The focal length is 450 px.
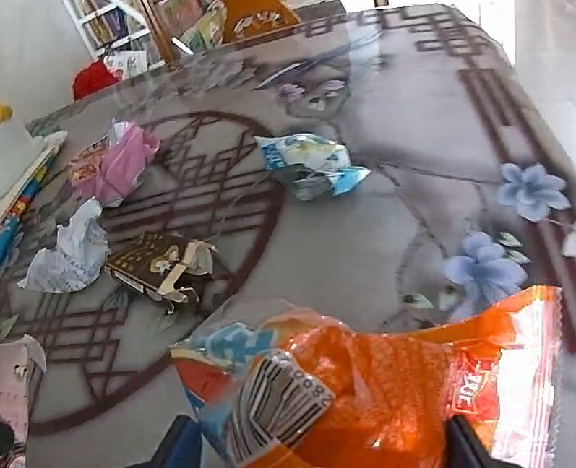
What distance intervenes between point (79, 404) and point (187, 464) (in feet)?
0.764

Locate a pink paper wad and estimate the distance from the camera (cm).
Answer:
(115, 159), 38.9 cm

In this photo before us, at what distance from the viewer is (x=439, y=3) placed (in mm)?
627

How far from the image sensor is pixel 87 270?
34.9 centimetres

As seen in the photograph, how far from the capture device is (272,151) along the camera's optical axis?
36.5 cm

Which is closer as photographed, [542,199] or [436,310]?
[436,310]

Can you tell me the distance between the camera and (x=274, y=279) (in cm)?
30.6

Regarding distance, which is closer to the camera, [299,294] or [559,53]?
[299,294]

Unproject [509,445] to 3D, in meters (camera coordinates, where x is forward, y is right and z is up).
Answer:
(0.104, 0.063, -0.058)

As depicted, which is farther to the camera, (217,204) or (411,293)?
(217,204)

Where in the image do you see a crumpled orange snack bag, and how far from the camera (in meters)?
[383, 405], 0.091 meters

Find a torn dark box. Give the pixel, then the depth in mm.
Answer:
(159, 268), 315 mm

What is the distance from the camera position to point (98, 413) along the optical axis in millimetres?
271

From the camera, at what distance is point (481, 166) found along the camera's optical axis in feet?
1.074

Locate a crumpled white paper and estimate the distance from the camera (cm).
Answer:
[72,253], 34.0 cm

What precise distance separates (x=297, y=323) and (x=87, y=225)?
0.292 meters

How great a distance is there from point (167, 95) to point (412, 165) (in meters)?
0.426

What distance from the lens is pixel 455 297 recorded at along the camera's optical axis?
252 millimetres

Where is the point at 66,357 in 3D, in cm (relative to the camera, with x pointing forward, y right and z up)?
(31.8, -18.1, -9.3)

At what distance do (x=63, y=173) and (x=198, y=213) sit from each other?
308mm

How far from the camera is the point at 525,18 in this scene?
230.3cm
